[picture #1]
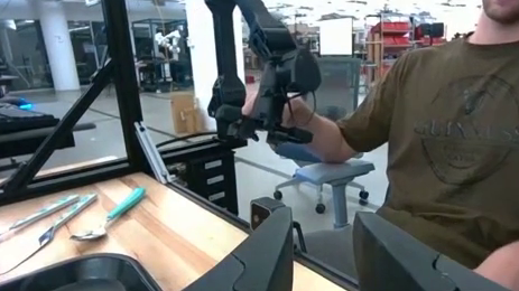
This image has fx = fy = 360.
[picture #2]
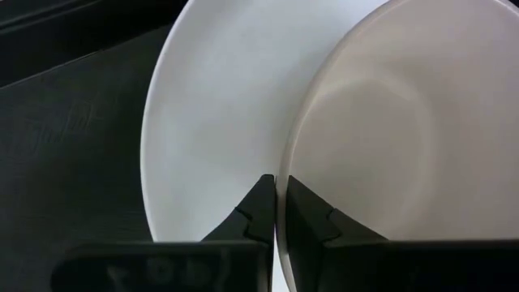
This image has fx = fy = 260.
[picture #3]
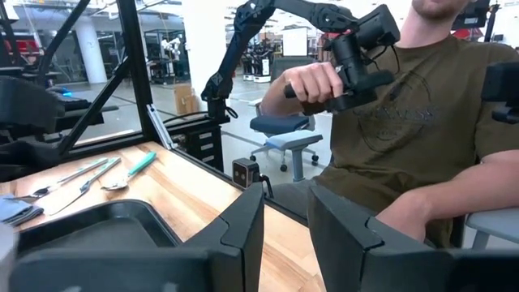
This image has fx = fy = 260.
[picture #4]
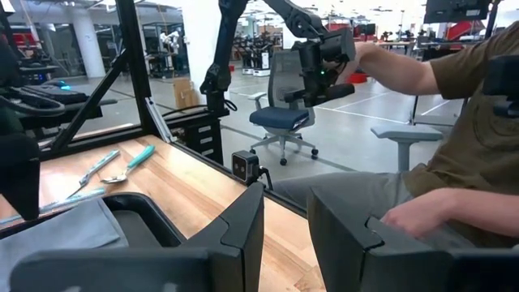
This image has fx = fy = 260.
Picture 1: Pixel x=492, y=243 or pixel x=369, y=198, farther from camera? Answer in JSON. {"value": "pixel x=369, y=198"}
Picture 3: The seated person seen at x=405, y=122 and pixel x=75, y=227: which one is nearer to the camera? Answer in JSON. {"value": "pixel x=75, y=227"}
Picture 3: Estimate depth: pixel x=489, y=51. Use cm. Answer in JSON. {"value_cm": 44.2}
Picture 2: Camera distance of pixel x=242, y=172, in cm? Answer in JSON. {"value_cm": 14.4}
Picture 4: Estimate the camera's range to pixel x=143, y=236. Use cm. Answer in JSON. {"value_cm": 33.8}
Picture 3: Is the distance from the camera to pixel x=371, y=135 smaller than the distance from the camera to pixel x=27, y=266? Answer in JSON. {"value": false}
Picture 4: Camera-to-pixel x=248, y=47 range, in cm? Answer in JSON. {"value_cm": 435.7}
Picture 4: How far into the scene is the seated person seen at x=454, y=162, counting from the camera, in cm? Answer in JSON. {"value_cm": 49.9}
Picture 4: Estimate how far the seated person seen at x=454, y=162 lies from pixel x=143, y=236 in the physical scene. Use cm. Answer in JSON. {"value_cm": 55.4}
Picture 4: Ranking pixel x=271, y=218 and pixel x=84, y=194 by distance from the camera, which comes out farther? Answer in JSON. {"value": "pixel x=84, y=194"}
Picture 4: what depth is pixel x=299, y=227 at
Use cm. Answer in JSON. {"value_cm": 34.1}
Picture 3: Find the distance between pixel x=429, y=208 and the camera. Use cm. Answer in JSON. {"value_cm": 36.6}
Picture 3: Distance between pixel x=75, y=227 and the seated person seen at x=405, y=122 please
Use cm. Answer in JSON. {"value_cm": 58.8}
